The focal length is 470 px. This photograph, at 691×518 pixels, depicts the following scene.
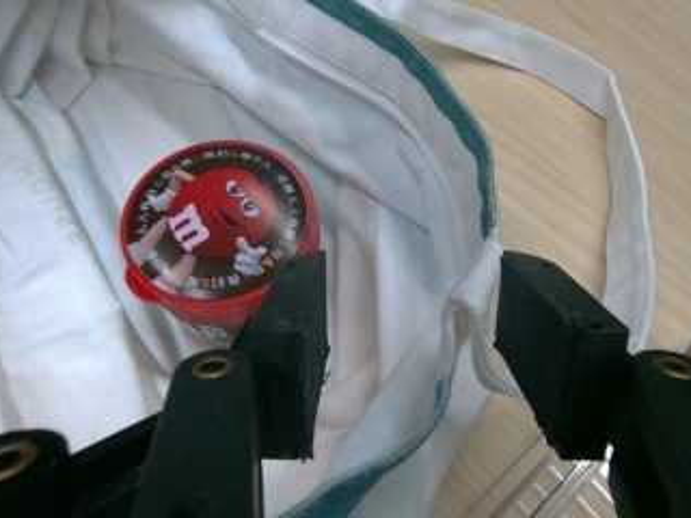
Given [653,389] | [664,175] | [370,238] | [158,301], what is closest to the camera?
[653,389]

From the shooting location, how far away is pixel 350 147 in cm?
20.8

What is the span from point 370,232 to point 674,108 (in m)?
0.222

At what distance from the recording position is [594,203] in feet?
0.826

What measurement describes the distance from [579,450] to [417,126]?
0.135m

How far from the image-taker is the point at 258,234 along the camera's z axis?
0.506 ft

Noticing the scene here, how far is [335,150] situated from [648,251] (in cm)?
15.2

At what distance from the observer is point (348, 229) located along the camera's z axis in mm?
229

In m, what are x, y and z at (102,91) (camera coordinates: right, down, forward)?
(-0.139, -0.096, 0.276)

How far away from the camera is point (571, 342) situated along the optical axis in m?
0.069

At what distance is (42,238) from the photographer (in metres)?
0.217

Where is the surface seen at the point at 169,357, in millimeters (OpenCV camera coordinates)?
(-75, 42, 205)

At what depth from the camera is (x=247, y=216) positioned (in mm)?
156

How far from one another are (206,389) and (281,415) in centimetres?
1.6

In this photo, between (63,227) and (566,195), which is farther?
(566,195)

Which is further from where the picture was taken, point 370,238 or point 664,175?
point 664,175

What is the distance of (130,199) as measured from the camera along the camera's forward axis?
16.1 cm
